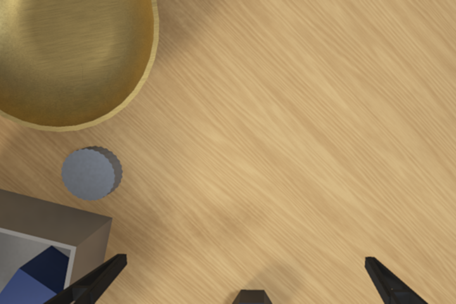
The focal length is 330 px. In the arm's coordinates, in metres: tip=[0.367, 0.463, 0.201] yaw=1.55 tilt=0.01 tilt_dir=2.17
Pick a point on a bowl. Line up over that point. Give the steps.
Bowl: pixel (73, 59)
Spot straight below the gripper: (254, 191)
Error right in the picture ~ -0.125 m
Error up in the picture ~ 0.094 m
Picture right, in the arm's axes = (cos(yaw), sin(yaw)) = (cos(1.55), sin(1.55)) = (0.021, 1.000)
Picture up, in the arm's axes = (-sin(yaw), cos(yaw)) = (-1.000, 0.021)
Move = error right * picture right + error up * picture up = -0.125 * (0.021, 1.000) + 0.094 * (-1.000, 0.021) = (-0.097, -0.123) m
Target = tip + move = (0.367, 0.463) + (-0.097, -0.123) = (0.270, 0.340) m
Distance to move = sqrt((-0.097)**2 + (-0.123)**2) = 0.157 m
Lined up to begin with (within 0.02 m)? 0.157 >= 0.02, so no
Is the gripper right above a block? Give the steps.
Block: pixel (37, 279)
Spot straight below the gripper: (254, 191)
Error right in the picture ~ -0.144 m
Error up in the picture ~ -0.052 m
Picture right, in the arm's axes = (cos(yaw), sin(yaw)) = (cos(1.55), sin(1.55)) = (0.021, 1.000)
Picture up, in the arm's axes = (-sin(yaw), cos(yaw)) = (-1.000, 0.021)
Move = error right * picture right + error up * picture up = -0.144 * (0.021, 1.000) + (-0.052) * (-1.000, 0.021) = (0.049, -0.145) m
Target = tip + move = (0.367, 0.463) + (0.049, -0.145) = (0.416, 0.318) m
Distance to move = sqrt(0.049**2 + (-0.145)**2) = 0.153 m
Lined up (within 0.02 m)? 0.153 >= 0.02, so no
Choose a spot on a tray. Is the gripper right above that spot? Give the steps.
Tray: pixel (49, 230)
Spot straight below the gripper: (254, 191)
Error right in the picture ~ -0.131 m
Error up in the picture ~ -0.016 m
Picture right, in the arm's axes = (cos(yaw), sin(yaw)) = (cos(1.55), sin(1.55)) = (0.021, 1.000)
Picture up, in the arm's axes = (-sin(yaw), cos(yaw)) = (-1.000, 0.021)
Move = error right * picture right + error up * picture up = -0.131 * (0.021, 1.000) + (-0.016) * (-1.000, 0.021) = (0.013, -0.131) m
Target = tip + move = (0.367, 0.463) + (0.013, -0.131) = (0.380, 0.332) m
Distance to move = sqrt(0.013**2 + (-0.131)**2) = 0.132 m
Lined up (within 0.02 m)? 0.132 >= 0.02, so no
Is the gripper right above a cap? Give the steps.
Cap: pixel (92, 173)
Spot straight below the gripper: (254, 191)
Error right in the picture ~ -0.113 m
Error up in the picture ~ 0.017 m
Picture right, in the arm's axes = (cos(yaw), sin(yaw)) = (cos(1.55), sin(1.55)) = (0.021, 1.000)
Picture up, in the arm's axes = (-sin(yaw), cos(yaw)) = (-1.000, 0.021)
Move = error right * picture right + error up * picture up = -0.113 * (0.021, 1.000) + 0.017 * (-1.000, 0.021) = (-0.019, -0.113) m
Target = tip + move = (0.367, 0.463) + (-0.019, -0.113) = (0.348, 0.350) m
Distance to move = sqrt((-0.019)**2 + (-0.113)**2) = 0.115 m
Lined up (within 0.02 m)? 0.115 >= 0.02, so no
